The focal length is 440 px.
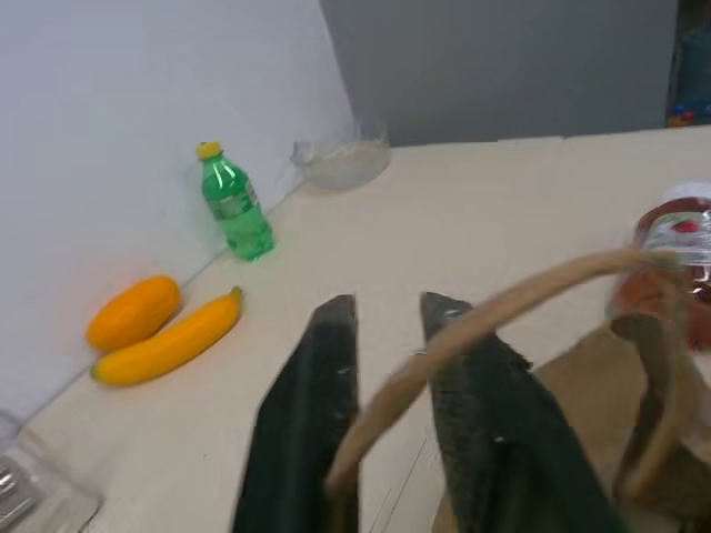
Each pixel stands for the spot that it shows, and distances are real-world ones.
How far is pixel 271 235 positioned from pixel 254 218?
45mm

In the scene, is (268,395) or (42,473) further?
(42,473)

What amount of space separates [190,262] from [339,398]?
0.57 metres

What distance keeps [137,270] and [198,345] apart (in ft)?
0.51

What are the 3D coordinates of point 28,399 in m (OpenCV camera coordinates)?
(-0.341, 0.137, 0.450)

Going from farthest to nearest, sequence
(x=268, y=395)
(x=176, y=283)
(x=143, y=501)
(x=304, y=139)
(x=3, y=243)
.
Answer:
(x=304, y=139) → (x=176, y=283) → (x=3, y=243) → (x=143, y=501) → (x=268, y=395)

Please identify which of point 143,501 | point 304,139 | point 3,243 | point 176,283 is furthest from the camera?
point 304,139

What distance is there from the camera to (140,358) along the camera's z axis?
436mm

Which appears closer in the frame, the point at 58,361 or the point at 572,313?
the point at 572,313

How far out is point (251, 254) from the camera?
58.1 cm

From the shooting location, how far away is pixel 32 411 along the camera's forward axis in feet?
1.49

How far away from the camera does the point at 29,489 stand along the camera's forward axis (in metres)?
0.34

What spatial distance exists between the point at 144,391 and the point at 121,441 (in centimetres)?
5.7

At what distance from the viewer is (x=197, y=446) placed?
357 mm

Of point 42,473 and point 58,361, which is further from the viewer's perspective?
point 58,361

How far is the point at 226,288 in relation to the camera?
548mm

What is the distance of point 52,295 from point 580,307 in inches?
20.26

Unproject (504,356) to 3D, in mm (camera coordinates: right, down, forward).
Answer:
(25, 15, 72)

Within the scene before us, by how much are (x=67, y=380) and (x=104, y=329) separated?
0.07 m

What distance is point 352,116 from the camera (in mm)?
833

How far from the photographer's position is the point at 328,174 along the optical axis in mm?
670

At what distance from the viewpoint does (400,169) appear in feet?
2.25

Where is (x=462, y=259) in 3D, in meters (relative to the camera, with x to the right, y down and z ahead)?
(0.110, -0.010, 0.447)
